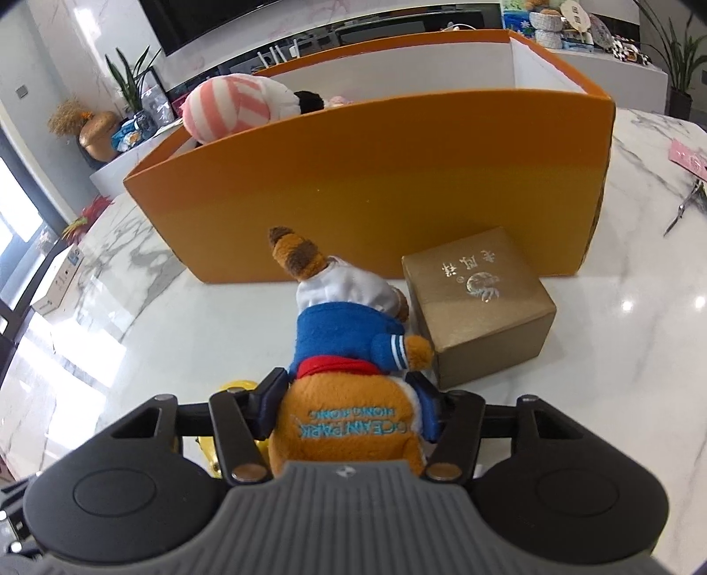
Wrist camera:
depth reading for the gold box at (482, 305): 13.9 centimeters
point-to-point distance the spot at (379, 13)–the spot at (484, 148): 156.0 centimeters
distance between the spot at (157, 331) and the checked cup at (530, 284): not visible
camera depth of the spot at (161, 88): 143.6 centimeters
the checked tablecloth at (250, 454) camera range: can't see any checked tablecloth
